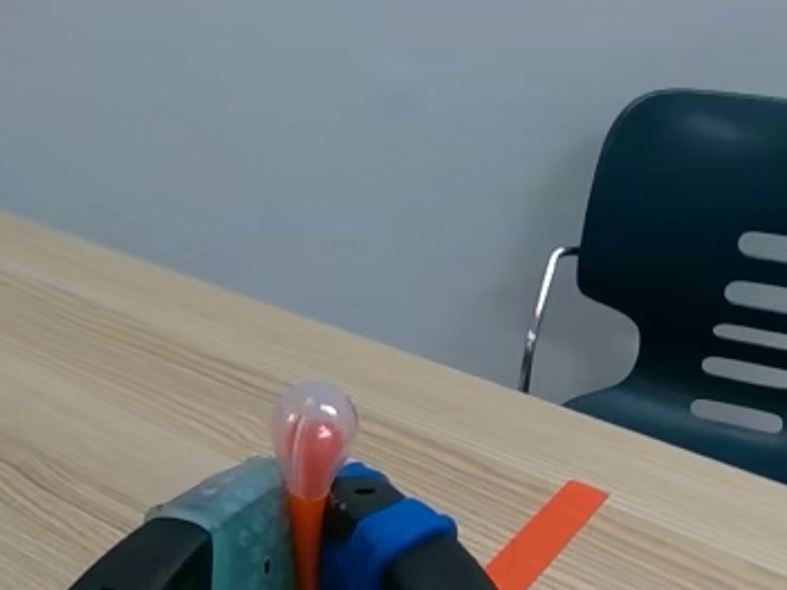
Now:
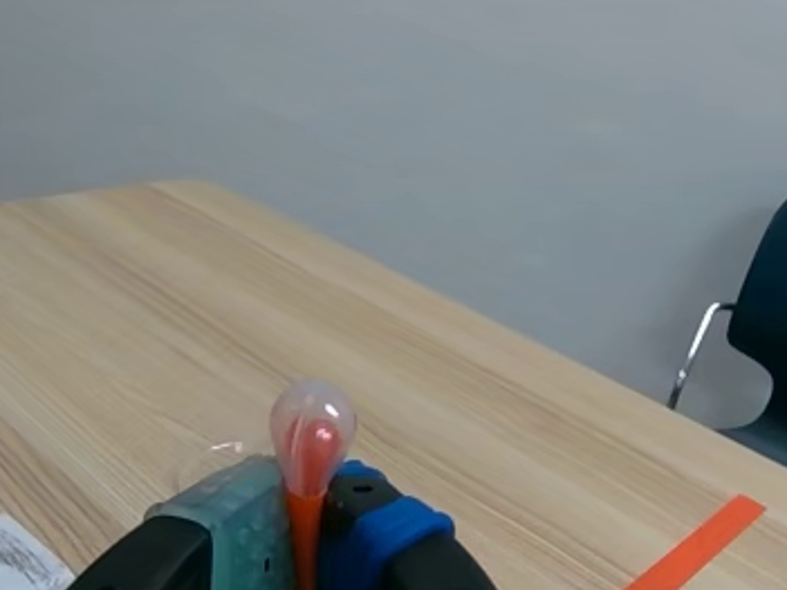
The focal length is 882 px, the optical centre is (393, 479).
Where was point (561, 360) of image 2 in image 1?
[333, 334]
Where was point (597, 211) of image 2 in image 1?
[411, 164]
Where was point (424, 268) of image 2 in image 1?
[227, 257]
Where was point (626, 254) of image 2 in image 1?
[453, 209]
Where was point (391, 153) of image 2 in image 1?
[158, 126]
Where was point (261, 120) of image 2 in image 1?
out of view
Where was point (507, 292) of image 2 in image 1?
[328, 272]
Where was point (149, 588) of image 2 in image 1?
on the gripper
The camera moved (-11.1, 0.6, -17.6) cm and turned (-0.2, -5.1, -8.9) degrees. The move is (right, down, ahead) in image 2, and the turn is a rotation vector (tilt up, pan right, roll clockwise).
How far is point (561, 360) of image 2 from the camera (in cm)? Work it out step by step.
In image 1: (333, 334)
Lens distortion: small
Corrected for the turn = (333, 334) rotated by (0.2, 5.1, 8.9) degrees = (435, 330)
Shift in x = 435 - 561 = -126 px
Pixels from centre = 435 - 393 = 42 px
Depth = (focal length * move right - pixels from centre * move ahead) / shift = (882 * (-11.1) - 42 * (-17.6)) / (-126) = (-9790.2 - (-739.2)) / (-126) = -9051 / (-126) = 71.8 cm
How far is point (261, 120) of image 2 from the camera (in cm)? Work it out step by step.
In image 1: out of view, so can't triangulate
Estimated depth ~ 115.6 cm
